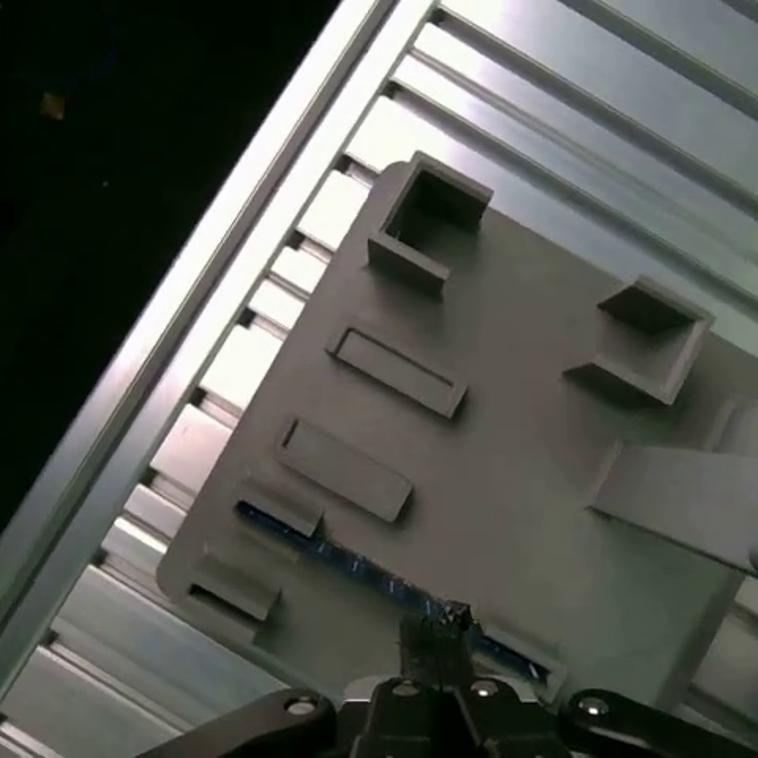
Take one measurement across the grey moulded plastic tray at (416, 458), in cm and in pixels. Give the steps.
Physical size: about 21.6 cm
Edge pixels: (271, 368), (719, 618)
Apparent size = sqrt((719 - 271)^2 + (618 - 368)^2) = 513 px
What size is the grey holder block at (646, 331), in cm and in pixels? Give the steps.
Physical size: about 4.5 cm
Edge pixels: (613, 398), (666, 291)
Apparent size = sqrt((666 - 613)^2 + (398 - 291)^2) = 119 px
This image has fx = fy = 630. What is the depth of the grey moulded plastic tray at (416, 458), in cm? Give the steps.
Distance = focal length * physical size / apparent size = 630 * 21.6 / 513 = 26.5 cm
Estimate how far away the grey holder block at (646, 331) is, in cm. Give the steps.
Distance = focal length * physical size / apparent size = 630 * 4.5 / 119 = 23.8 cm
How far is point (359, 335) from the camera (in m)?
0.252
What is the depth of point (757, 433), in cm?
23.5
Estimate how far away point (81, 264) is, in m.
1.055
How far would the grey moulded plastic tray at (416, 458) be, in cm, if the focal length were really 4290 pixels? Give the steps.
Distance = focal length * physical size / apparent size = 4290 * 21.6 / 513 = 180.6 cm
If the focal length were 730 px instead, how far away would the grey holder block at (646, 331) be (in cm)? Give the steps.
Distance = focal length * physical size / apparent size = 730 * 4.5 / 119 = 27.6 cm
